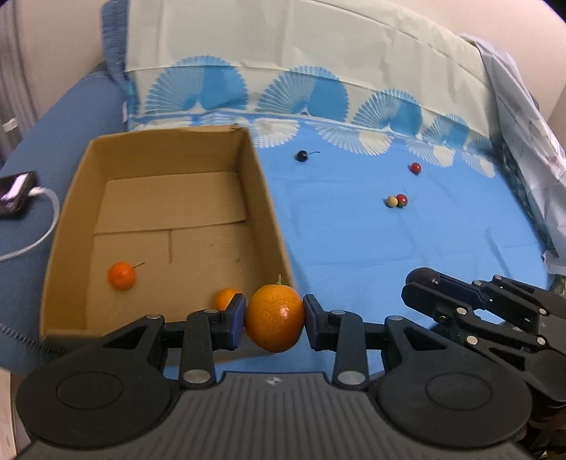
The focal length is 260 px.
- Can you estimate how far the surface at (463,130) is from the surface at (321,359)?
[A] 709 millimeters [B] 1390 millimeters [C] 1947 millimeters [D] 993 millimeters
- [D]
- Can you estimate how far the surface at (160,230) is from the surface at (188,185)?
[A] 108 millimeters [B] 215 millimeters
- [A]
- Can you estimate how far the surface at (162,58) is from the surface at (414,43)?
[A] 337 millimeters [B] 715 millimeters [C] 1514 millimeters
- [B]
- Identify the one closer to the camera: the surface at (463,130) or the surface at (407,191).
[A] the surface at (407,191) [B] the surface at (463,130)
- [A]
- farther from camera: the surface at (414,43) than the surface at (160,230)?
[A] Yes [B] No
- [A]
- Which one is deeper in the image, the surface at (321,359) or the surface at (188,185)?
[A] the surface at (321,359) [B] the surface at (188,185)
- [B]
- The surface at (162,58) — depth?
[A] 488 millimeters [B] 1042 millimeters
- [A]
